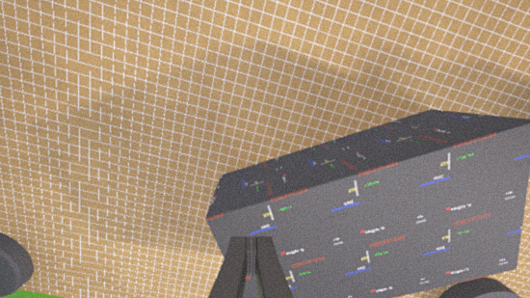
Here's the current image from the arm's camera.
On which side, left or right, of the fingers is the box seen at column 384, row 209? right
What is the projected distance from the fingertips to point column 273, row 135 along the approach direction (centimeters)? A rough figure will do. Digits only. 12
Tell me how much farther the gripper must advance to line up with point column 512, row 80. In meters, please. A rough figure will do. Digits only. 0.12
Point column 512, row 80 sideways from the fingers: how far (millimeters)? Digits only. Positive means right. +247
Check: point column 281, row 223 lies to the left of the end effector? no
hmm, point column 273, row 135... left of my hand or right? right
